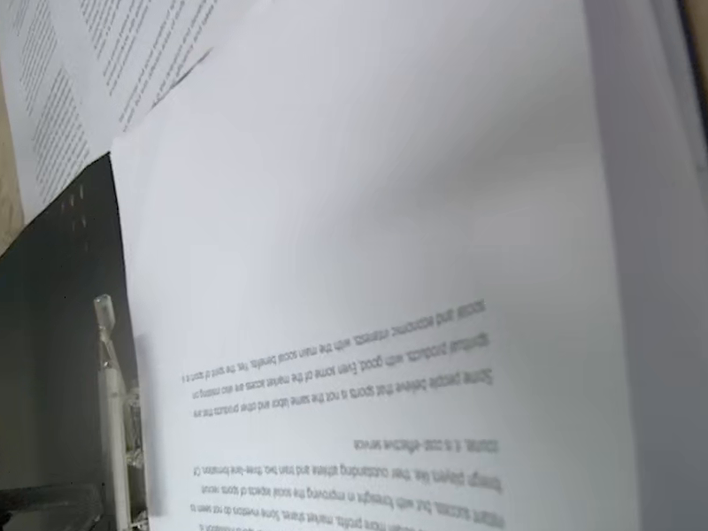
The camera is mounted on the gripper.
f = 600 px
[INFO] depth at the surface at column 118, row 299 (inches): 10.5
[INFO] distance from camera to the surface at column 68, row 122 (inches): 13.0
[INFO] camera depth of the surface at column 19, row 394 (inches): 14.7
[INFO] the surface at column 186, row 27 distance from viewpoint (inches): 9.3
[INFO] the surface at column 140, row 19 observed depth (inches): 10.5
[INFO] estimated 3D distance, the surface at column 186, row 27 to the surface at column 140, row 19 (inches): 1.7
